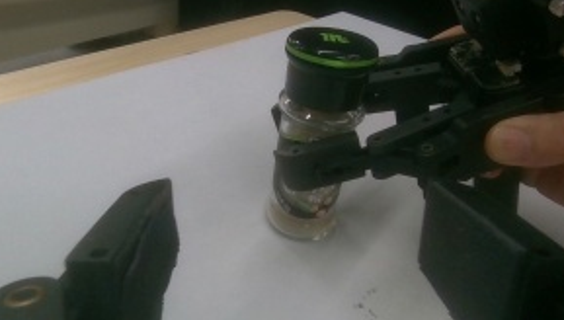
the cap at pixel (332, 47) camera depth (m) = 0.189
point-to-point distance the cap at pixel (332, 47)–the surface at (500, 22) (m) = 0.065
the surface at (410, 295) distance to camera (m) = 0.217
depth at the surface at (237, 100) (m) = 0.369
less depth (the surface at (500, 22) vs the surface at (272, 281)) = surface at (500, 22)
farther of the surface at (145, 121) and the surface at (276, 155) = surface at (145, 121)
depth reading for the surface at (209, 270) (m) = 0.213
